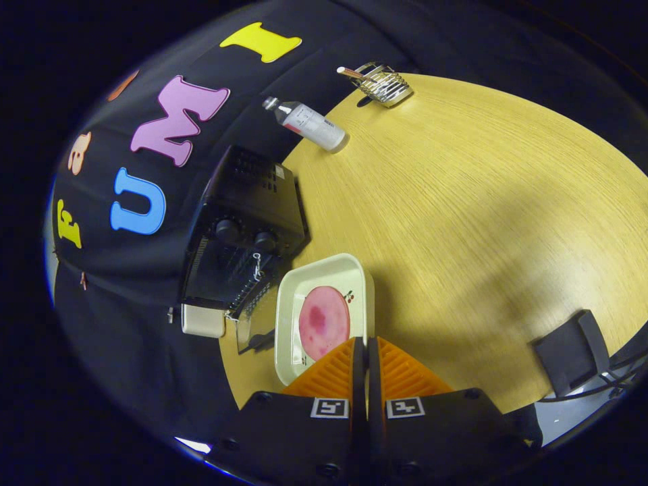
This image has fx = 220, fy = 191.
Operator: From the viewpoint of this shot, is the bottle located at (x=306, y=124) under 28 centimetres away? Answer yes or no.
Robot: No
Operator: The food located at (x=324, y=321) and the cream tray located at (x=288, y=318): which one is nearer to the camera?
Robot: The food
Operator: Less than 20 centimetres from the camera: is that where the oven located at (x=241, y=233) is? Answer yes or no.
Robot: No
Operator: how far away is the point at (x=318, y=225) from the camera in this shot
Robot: 39 centimetres
